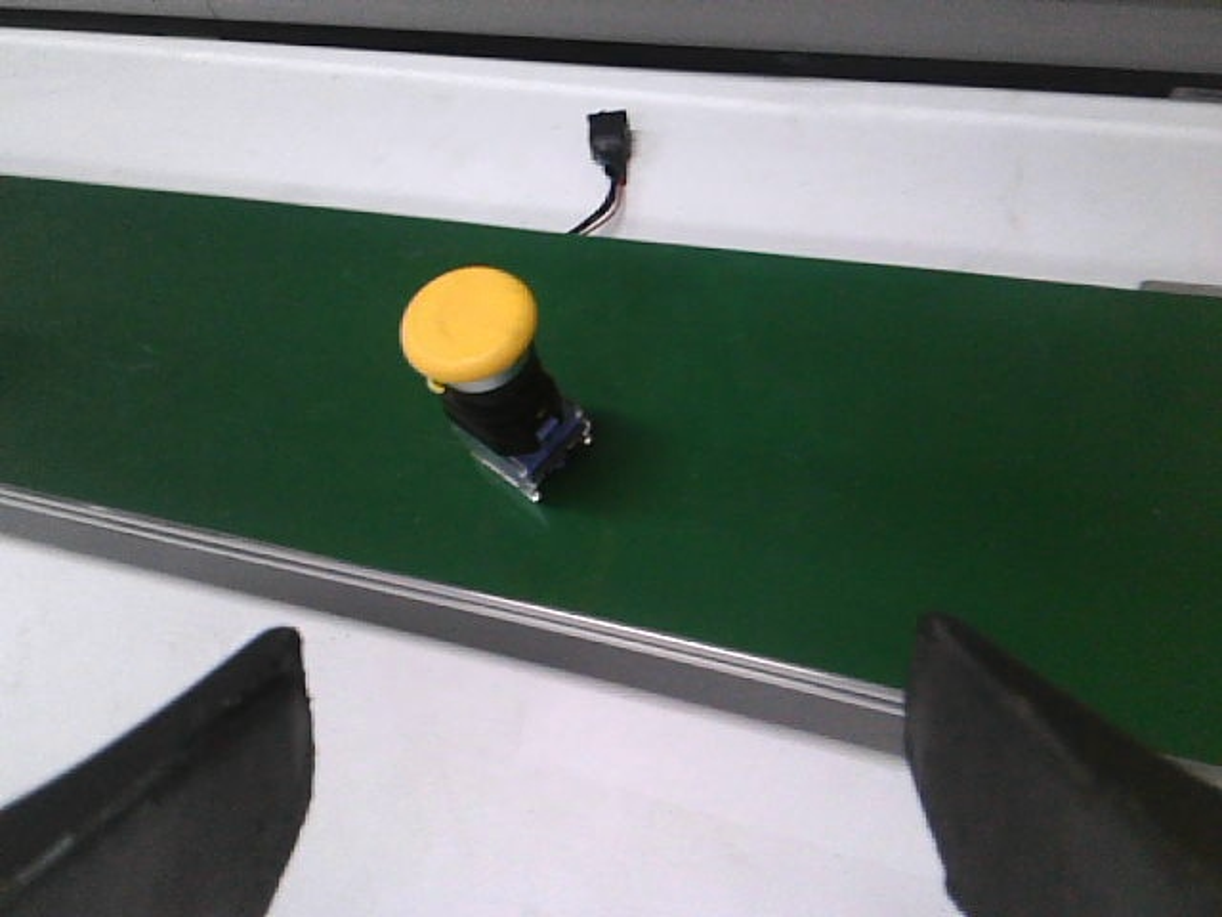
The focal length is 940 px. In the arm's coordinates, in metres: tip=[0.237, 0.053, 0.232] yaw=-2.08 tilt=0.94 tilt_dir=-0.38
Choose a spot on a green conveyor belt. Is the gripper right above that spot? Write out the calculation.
Green conveyor belt: pixel (842, 449)
Spot straight below the gripper: (733, 876)
Gap right in the image ≈ 0.044 m
Gap up in the image ≈ 0.120 m
Image right, in the arm's axes = (cos(yaw), sin(yaw)) = (cos(-2.08), sin(-2.08)) = (-0.487, -0.873)
Image up, in the arm's axes = (-sin(yaw), cos(yaw)) = (0.873, -0.487)
Move = gap right · image right + gap up · image up = 0.044 · (-0.487, -0.873) + 0.120 · (0.873, -0.487) = (0.083, -0.097) m
New position = tip + move = (0.237, 0.053) + (0.083, -0.097) = (0.320, -0.044) m
Length of the move = √(0.083² + (-0.097)²) = 0.128 m
Lined up (within 0.02 m)? 0.128 ≥ 0.02, so no
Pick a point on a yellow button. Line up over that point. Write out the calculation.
Yellow button: pixel (468, 325)
Spot straight below the gripper: (733, 876)
Gap right in the image ≈ -0.049 m
Gap up in the image ≈ 0.115 m
Image right, in the arm's axes = (cos(yaw), sin(yaw)) = (cos(-2.08), sin(-2.08)) = (-0.487, -0.873)
Image up, in the arm's axes = (-sin(yaw), cos(yaw)) = (0.873, -0.487)
Move = gap right · image right + gap up · image up = -0.049 · (-0.487, -0.873) + 0.115 · (0.873, -0.487) = (0.124, -0.013) m
New position = tip + move = (0.237, 0.053) + (0.124, -0.013) = (0.361, 0.040) m
Length of the move = √(0.124² + (-0.013)²) = 0.125 m
Lined up before moving (within 0.02 m)? 0.125 ≥ 0.02, so no
